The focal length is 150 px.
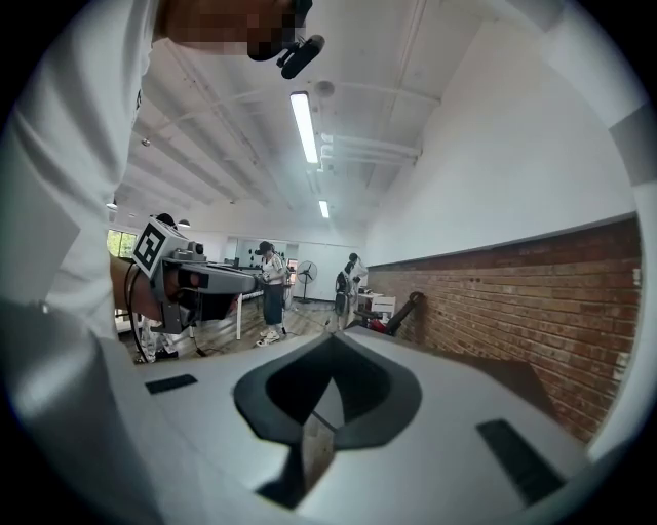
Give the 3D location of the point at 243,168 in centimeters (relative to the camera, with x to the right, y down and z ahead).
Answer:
(-234.2, -224.3, 333.4)

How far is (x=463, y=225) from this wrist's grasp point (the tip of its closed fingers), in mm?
1404

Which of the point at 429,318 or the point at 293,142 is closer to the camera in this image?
the point at 429,318

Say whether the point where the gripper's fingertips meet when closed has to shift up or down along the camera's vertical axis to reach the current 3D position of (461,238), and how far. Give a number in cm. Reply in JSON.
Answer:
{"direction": "up", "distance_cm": 19.2}

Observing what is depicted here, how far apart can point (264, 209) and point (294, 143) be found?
11.171 ft

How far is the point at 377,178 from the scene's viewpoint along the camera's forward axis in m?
3.00

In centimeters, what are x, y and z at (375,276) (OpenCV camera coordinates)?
(115.8, 59.3, 434.1)

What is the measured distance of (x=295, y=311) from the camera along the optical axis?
3938mm

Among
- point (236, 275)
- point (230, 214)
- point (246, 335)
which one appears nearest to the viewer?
point (236, 275)

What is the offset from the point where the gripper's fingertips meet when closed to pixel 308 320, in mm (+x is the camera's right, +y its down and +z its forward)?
(-593, 1422, 3231)

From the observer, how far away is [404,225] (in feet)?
7.30

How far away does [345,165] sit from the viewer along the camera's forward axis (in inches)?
103.63

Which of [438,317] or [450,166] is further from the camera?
[438,317]

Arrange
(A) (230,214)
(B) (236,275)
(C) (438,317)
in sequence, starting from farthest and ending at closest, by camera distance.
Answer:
(A) (230,214) → (C) (438,317) → (B) (236,275)

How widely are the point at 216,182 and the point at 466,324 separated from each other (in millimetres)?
6246

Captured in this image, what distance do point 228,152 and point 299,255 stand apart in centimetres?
370.9

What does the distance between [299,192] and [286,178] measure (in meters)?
0.68

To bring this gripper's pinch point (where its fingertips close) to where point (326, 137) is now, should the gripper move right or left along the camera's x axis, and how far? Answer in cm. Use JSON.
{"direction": "left", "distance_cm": 9.4}

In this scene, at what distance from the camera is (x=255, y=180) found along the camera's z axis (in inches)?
155.65

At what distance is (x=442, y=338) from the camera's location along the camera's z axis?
1.23 m

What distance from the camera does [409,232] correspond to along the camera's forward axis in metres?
2.09

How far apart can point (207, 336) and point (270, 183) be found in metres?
3.78

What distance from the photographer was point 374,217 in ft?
14.77

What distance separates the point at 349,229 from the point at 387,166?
120.15 inches

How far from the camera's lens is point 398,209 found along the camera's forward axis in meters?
2.52

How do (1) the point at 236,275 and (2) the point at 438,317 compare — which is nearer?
(1) the point at 236,275

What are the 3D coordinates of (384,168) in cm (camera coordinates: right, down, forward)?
(93.3, -164.5, 262.2)
